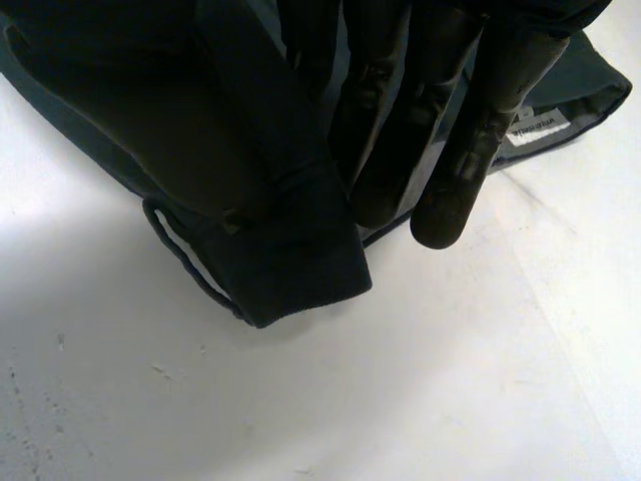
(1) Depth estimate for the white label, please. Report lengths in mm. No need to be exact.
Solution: 277
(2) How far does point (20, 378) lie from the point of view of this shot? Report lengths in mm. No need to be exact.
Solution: 121
